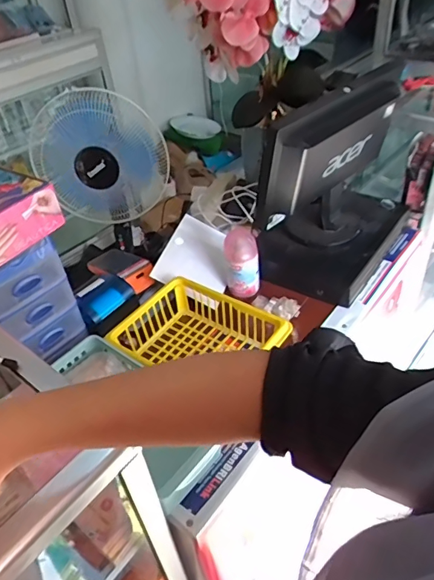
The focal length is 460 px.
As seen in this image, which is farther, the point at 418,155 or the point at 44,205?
the point at 418,155

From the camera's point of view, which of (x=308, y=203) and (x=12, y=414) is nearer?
(x=12, y=414)

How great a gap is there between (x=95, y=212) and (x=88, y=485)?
119.6 cm

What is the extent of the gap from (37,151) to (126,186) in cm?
83.5

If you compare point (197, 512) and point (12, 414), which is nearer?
point (12, 414)

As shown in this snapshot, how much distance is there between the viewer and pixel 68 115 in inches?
52.07

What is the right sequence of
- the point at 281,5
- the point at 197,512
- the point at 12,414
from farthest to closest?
the point at 281,5
the point at 197,512
the point at 12,414

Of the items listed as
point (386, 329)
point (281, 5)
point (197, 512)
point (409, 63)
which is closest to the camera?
point (197, 512)

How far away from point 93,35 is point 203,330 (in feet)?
5.072

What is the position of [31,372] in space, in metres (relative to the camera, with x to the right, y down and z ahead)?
(-0.203, 0.090, 0.501)

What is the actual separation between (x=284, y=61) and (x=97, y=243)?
1450 millimetres

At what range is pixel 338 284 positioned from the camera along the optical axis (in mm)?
865

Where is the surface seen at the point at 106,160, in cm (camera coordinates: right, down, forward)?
(-31.8, -37.1, 131.5)

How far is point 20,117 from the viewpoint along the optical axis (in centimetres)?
196.2

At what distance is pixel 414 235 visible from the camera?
38.44 inches

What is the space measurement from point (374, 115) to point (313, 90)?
0.143m

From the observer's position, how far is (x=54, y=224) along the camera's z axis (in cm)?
66.6

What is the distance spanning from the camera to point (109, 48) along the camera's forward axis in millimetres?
2485

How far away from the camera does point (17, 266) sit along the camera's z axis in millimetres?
658

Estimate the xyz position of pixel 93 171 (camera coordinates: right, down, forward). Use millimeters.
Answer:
(-360, -348, 1340)

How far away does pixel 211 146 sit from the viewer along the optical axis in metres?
2.659

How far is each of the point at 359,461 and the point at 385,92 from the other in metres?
0.708

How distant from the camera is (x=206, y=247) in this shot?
0.959 meters
